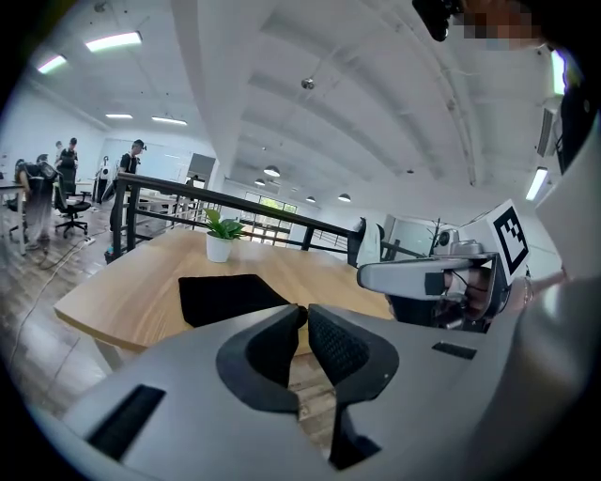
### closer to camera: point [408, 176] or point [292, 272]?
Point [292, 272]

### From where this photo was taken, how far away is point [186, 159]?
~3.57m

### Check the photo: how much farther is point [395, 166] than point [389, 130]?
~1.33m

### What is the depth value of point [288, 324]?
~0.09m

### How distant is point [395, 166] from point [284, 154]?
~3.83m

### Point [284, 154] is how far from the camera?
~4.58m

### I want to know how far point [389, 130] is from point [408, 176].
~2.30m

